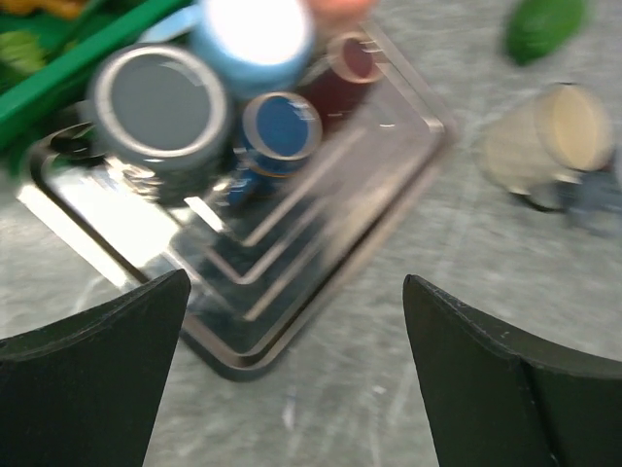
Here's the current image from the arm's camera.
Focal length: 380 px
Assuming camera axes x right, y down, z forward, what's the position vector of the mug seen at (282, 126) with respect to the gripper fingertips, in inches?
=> (-0.5, -3.6, 4.4)
